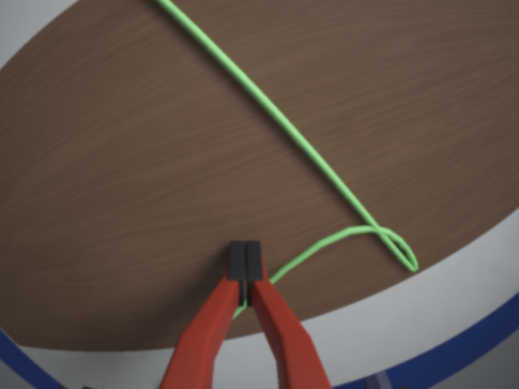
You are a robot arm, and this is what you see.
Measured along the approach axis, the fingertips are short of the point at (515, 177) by 0.6 cm.
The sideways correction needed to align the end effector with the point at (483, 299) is 25.6 cm right.
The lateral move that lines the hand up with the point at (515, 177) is 19.8 cm right.
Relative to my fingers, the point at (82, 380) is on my left.
